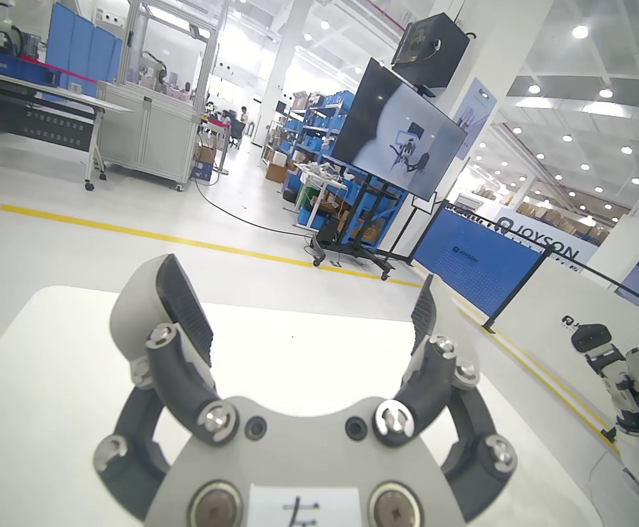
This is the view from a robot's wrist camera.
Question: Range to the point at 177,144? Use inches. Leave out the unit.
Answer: 96.1

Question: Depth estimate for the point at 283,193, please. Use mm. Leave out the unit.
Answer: 4013

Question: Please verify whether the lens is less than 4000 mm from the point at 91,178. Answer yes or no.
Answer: Yes.

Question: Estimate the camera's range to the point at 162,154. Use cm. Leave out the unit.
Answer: 244.7

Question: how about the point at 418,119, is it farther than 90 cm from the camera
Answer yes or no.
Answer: Yes.

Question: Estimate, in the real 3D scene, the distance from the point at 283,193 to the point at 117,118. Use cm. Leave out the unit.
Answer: 233.8

